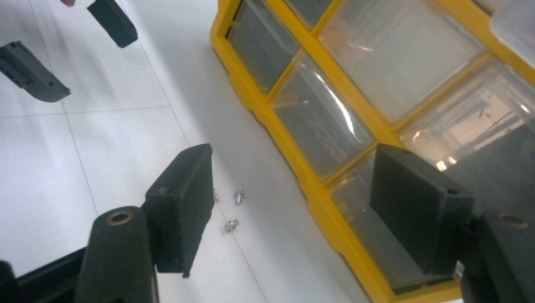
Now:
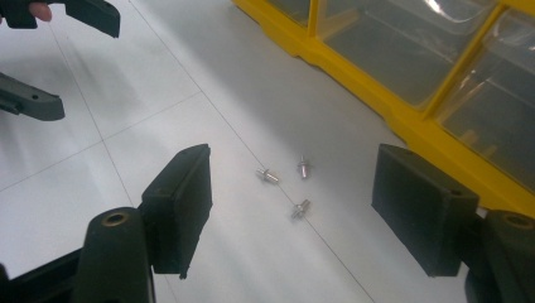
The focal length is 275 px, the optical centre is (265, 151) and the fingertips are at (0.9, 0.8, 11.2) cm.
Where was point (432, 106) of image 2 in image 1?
[329, 182]
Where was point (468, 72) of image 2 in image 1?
[351, 169]
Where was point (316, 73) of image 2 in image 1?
[259, 129]
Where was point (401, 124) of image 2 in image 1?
[309, 186]
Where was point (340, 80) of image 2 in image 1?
[276, 141]
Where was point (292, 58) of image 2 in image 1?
[245, 110]
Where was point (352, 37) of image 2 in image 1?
[292, 115]
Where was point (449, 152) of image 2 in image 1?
[331, 212]
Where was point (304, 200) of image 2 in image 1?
[235, 219]
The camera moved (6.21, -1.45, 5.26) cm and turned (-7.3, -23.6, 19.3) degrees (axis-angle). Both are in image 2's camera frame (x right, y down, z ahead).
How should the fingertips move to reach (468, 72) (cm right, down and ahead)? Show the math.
Same point in image 1: (351, 169)
Lens distortion: small, but the parallax is too slight for a reliable depth
Depth ≈ 15.1 cm
Right of the camera ≈ 11.3 cm
Down from the camera ≈ -4.4 cm
From the fingertips = (right, down, depth) - fingertips = (11.3, -4.4, 15.1) - (0.9, 0.8, 11.2) = (10.4, -5.2, 3.9) cm
Would the fingertips close on that exact spot? no
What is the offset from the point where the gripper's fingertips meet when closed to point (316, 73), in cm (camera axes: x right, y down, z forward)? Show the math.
Same point in image 1: (259, 129)
Lens distortion: small
Corrected for the turn = (259, 129) rotated by (7.3, 23.6, -19.3) degrees = (363, 74)
Parallax in x = 363 - 316 = 47 px
Pixels from centre = 363 - 265 = 98 px
Depth = (focal length × move right - pixels from centre × move ahead) / parallax = (275 × 6.21 - 98 × 5.26) / 47 = (1707.75 - 515.48) / 47 = 1192.27 / 47 = 25.4 cm
Right of the camera = (x - centre x) × depth / focal length = (316 - 265) × 25.4 / 275 = 4.7 cm
Down from the camera = (y - centre y) × depth / focal length = (73 - 151) × 25.4 / 275 = -7.2 cm
From the fingertips = (right, down, depth) - fingertips = (4.7, -7.2, 25.4) - (0.9, 0.8, 11.2) = (3.8, -8.0, 14.2) cm
Would the fingertips close on that exact spot? no
